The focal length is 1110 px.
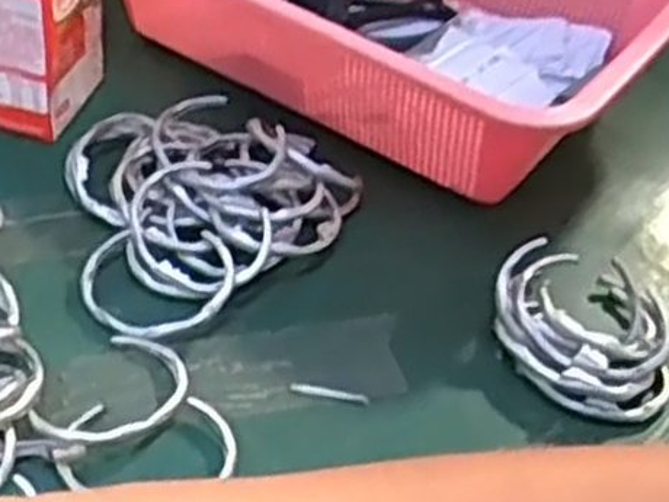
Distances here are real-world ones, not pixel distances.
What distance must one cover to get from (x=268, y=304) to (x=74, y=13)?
7.11 inches

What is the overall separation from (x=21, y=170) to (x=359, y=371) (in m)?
0.202

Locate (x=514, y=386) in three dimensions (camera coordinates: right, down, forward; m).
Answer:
(0.075, 0.056, 0.473)

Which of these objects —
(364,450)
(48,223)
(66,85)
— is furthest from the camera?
(66,85)

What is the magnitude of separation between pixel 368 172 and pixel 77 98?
156mm

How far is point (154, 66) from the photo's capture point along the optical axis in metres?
0.623

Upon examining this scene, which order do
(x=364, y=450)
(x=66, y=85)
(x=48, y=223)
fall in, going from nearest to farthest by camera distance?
(x=364, y=450) < (x=48, y=223) < (x=66, y=85)

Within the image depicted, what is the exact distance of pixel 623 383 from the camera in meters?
0.465

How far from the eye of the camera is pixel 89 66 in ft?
1.870

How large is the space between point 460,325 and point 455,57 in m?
0.166

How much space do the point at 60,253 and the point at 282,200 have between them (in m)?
0.107

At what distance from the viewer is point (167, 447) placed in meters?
0.429

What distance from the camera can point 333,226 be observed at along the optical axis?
510 millimetres

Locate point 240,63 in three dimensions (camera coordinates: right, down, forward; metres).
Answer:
(-0.050, -0.100, 0.588)

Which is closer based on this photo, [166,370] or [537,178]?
[166,370]

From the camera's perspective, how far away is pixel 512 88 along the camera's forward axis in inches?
23.37

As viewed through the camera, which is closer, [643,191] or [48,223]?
[48,223]

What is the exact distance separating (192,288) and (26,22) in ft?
0.499

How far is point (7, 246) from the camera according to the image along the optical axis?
1.597 feet

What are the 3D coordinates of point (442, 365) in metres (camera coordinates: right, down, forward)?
(0.046, 0.049, 0.478)

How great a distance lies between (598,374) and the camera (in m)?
0.465

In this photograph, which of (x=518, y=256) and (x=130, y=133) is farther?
(x=130, y=133)

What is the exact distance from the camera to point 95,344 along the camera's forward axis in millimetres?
462
